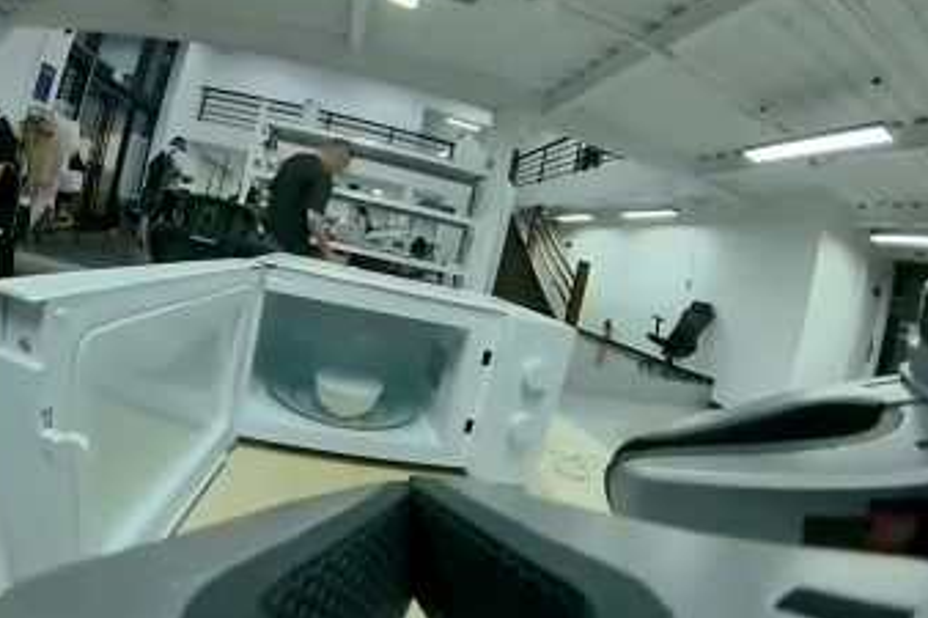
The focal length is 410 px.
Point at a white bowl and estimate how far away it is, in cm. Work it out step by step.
Pixel: (347, 394)
Edges: (314, 389), (378, 402)
Apparent size = √((378 − 314)² + (402 − 389)²) = 65 px
Physical size ≈ 9.7 cm
Depth = focal length × physical size / apparent size = 410 × 9.7 / 65 = 61.2 cm
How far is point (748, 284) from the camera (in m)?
4.212
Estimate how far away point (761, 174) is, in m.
3.671
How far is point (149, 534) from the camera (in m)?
0.285
